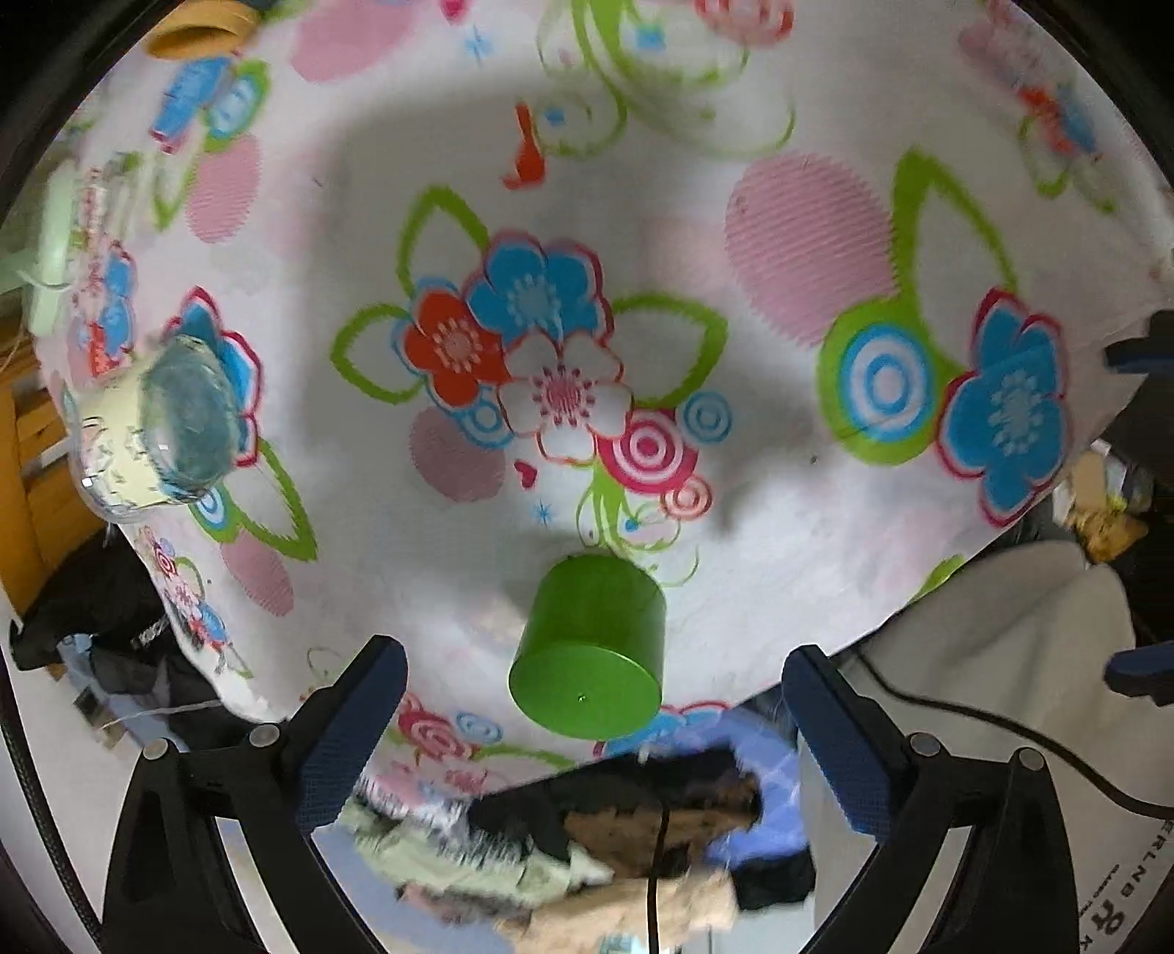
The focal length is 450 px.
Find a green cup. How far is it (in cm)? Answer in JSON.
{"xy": [588, 664], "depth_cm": 12.7}
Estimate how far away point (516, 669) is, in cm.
13.3
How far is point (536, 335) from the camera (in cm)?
12.9
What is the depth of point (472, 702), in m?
0.215
